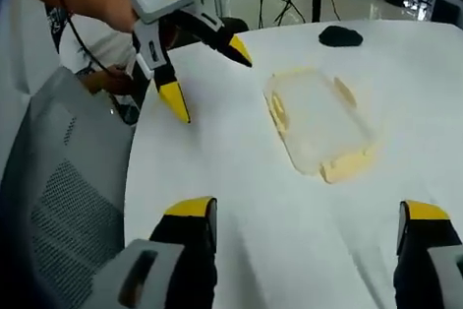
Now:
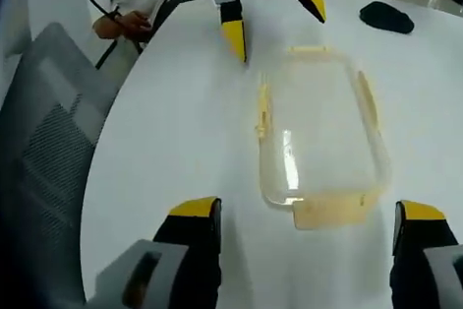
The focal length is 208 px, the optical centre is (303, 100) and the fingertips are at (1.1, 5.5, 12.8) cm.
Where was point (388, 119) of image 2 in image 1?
[364, 105]
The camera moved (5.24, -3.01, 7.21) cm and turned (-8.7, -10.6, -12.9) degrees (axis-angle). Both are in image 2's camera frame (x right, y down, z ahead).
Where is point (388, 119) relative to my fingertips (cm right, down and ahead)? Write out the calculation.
Same point in image 1: (364, 105)
Lens distortion: small
Without the rotation = (364, 105) rotated by (8.7, 10.6, 12.9) degrees = (409, 92)
Shift in y = 92 - 119 = -27 px
Pixels from centre = 92 - 100 = -8 px
Depth = (focal length * move down - pixels from centre * move ahead) / shift = (208 * (-3.01) - (-8) * 7.21) / (-27) = (-626.08 - (-57.68)) / (-27) = -568.4 / (-27) = 21.1 cm
Right of the camera ≈ 9.2 cm
Down from the camera ≈ 2.0 cm
Offset = (right, down, depth) - fingertips = (9.2, 2.0, 21.1) - (1.1, 5.5, 12.8) = (8.1, -3.5, 8.3) cm
Is that point where the fingertips would close? no
